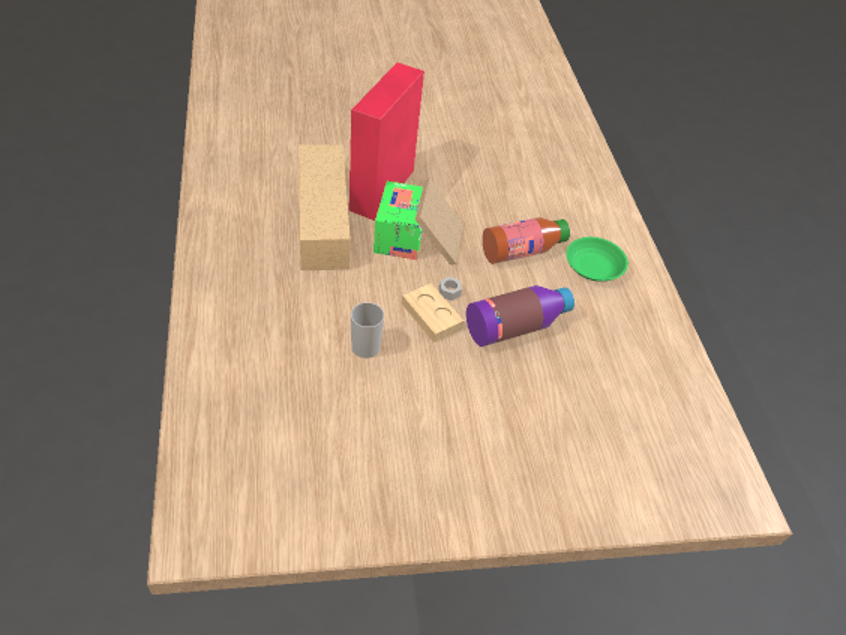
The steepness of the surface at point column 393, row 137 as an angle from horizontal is 90 degrees.
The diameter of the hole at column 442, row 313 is 2.1cm.
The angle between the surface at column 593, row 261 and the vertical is 89 degrees.
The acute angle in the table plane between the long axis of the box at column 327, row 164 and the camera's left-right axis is 83 degrees.
